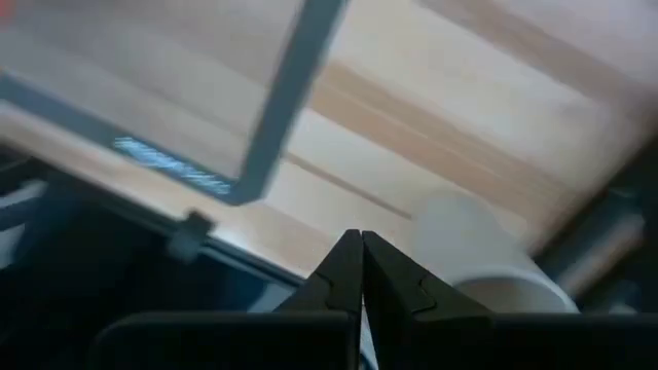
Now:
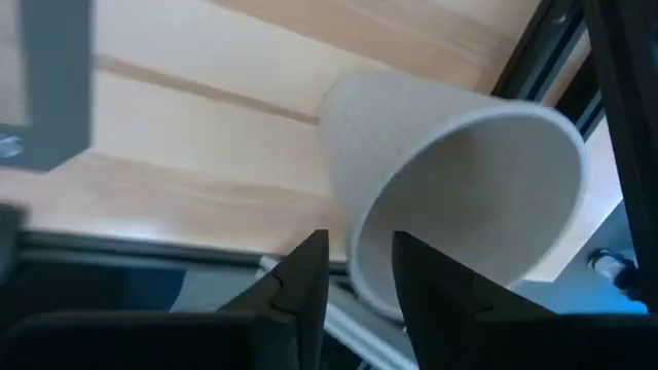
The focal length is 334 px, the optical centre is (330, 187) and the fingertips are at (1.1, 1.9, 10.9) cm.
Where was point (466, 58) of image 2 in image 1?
[537, 199]
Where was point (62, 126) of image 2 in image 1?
[253, 184]
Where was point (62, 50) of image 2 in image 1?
[270, 146]
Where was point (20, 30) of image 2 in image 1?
[255, 129]
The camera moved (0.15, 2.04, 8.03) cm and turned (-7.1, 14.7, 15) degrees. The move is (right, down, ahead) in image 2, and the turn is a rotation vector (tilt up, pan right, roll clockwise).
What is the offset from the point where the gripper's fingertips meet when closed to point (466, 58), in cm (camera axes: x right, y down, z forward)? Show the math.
In image 1: (537, 199)
Lens distortion: small
Corrected for the turn = (537, 199) rotated by (7.1, -14.7, -15) degrees = (427, 120)
Shift in y = 120 - 58 = 62 px
Pixels from centre = 120 - 187 = -67 px
Depth = (focal length · move down - pixels from centre · move ahead) / shift = (334 · 2.04 - (-67) · 8.03) / 62 = (681.36 - (-538.01)) / 62 = 1219.37 / 62 = 19.7 cm
Right of the camera = (x - centre x) · depth / focal length = (466 - 330) · 19.7 / 334 = 8.0 cm
Down from the camera = (y - centre y) · depth / focal length = (58 - 187) · 19.7 / 334 = -7.6 cm
Offset = (right, down, depth) - fingertips = (8.0, -7.6, 19.7) - (1.1, 1.9, 10.9) = (6.9, -9.5, 8.8) cm
Between the fingers? no
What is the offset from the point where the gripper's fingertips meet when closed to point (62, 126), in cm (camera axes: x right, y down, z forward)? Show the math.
In image 1: (253, 184)
Lens distortion: small
Corrected for the turn = (253, 184) rotated by (7.1, -14.7, -15) degrees = (151, 175)
Shift in x = 151 - 62 = 89 px
Pixels from centre = 151 - 330 = -179 px
Depth = (focal length · move right - pixels from centre · move ahead) / shift = (334 · 0.15 - (-179) · 8.03) / 89 = (50.1 - (-1437.37)) / 89 = 1487.47 / 89 = 16.7 cm
Right of the camera ≈ -13.6 cm
Down from the camera ≈ -3.1 cm
Offset = (right, down, depth) - fingertips = (-13.6, -3.1, 16.7) - (1.1, 1.9, 10.9) = (-14.7, -5.0, 5.8) cm
Between the fingers? no
